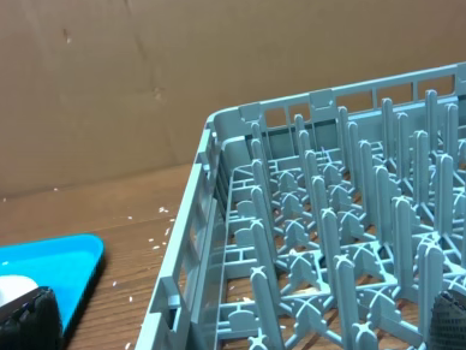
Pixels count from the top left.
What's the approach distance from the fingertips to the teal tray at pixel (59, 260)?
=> 297 mm
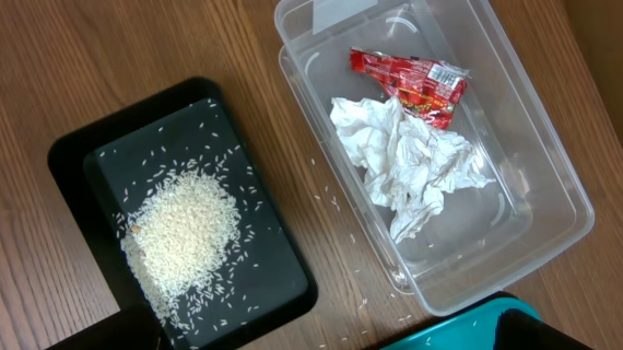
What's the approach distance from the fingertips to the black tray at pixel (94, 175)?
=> 287 mm
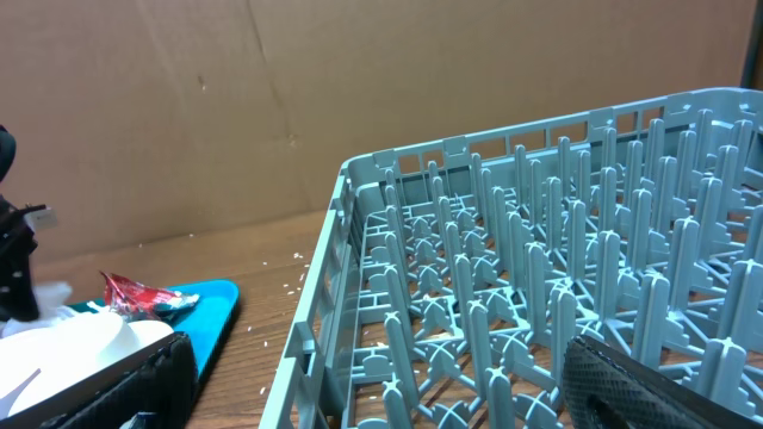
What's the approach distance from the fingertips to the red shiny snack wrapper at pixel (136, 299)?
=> 281 mm
